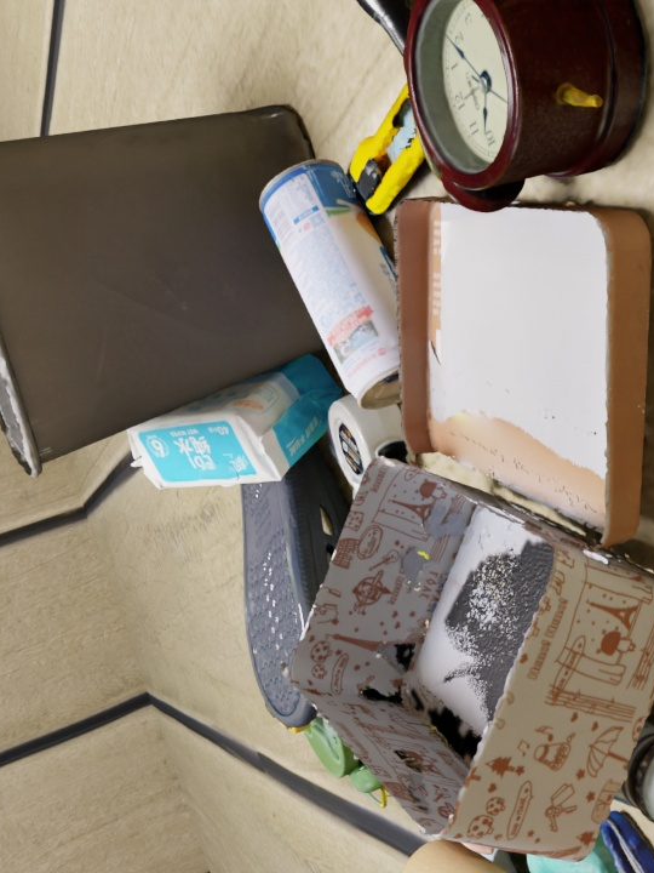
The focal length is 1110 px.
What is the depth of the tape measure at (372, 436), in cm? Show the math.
Edges: (352, 395), (352, 488)
Physical size across the view ≈ 5.7 cm
Apparent size = 488 − 395 = 93 px
Depth = focal length × physical size / apparent size = 1110 × 5.7 / 93 = 68.0 cm
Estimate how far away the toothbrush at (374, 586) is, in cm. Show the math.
Edges: (372, 518), (371, 605)
Physical size across the view ≈ 6.2 cm
Apparent size = √((372 − 371)² + (605 − 518)²) = 87 px
Depth = focal length × physical size / apparent size = 1110 × 6.2 / 87 = 79.1 cm
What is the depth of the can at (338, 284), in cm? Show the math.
Edges: (289, 168), (400, 401)
Physical size across the view ≈ 14.2 cm
Apparent size = √((400 − 289)² + (401 − 168)²) = 258 px
Depth = focal length × physical size / apparent size = 1110 × 14.2 / 258 = 61.1 cm
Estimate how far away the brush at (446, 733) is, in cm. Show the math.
Edges: (360, 690), (497, 852)
Physical size across the view ≈ 13.9 cm
Apparent size = √((497 − 360)² + (852 − 690)²) = 212 px
Depth = focal length × physical size / apparent size = 1110 × 13.9 / 212 = 72.8 cm
